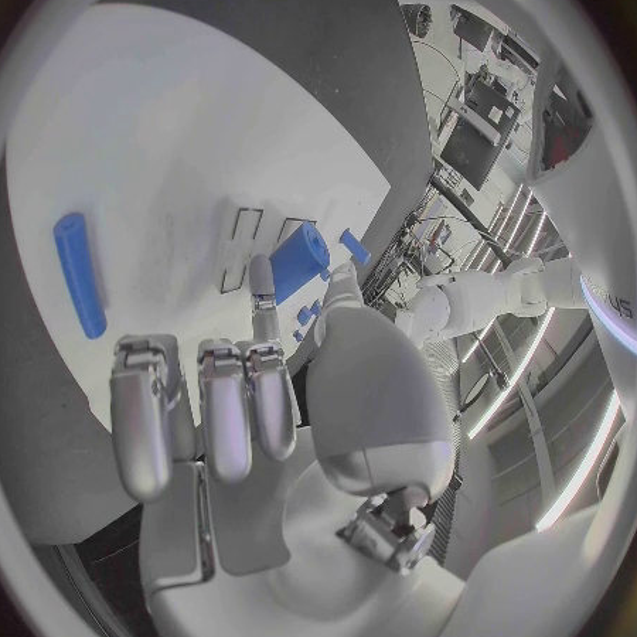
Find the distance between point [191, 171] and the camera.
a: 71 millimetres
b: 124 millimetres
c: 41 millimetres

a: 71 millimetres

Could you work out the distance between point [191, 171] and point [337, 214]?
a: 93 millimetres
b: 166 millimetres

b: 166 millimetres

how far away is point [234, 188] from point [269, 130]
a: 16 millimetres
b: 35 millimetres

b: 35 millimetres

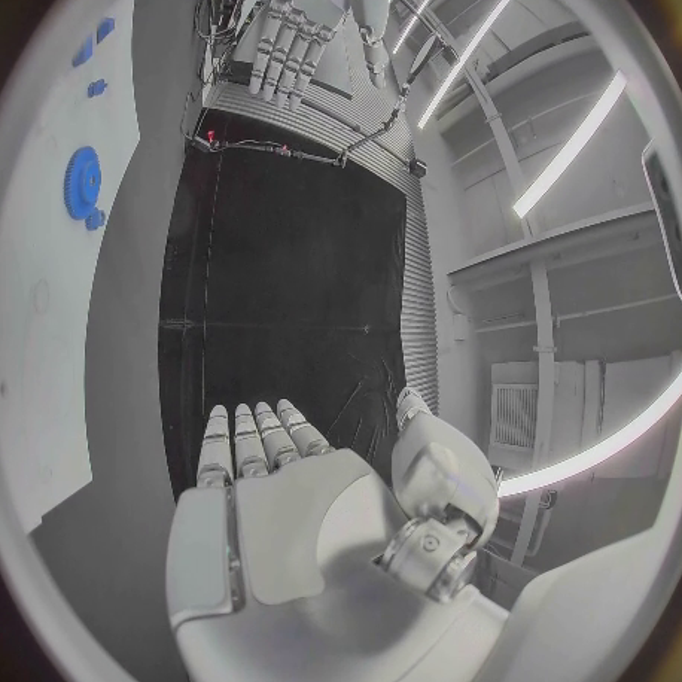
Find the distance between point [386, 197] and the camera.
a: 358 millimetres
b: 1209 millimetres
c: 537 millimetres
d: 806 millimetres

b: 1209 millimetres

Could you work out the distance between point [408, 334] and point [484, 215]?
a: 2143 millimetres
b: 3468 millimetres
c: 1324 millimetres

a: 2143 millimetres

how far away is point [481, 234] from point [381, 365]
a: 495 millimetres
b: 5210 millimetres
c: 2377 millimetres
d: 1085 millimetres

c: 2377 millimetres

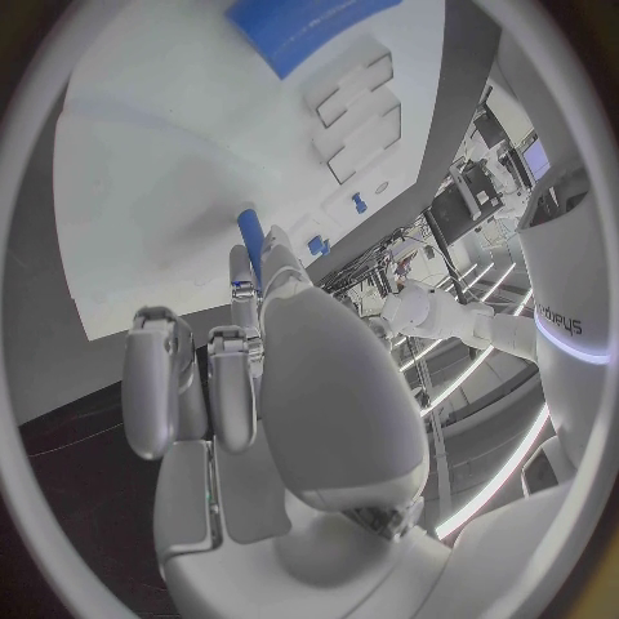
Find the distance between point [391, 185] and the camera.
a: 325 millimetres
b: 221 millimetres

b: 221 millimetres

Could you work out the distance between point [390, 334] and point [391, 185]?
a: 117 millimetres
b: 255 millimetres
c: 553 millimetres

b: 255 millimetres

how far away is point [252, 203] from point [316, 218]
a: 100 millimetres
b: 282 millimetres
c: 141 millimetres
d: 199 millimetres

a: 100 millimetres

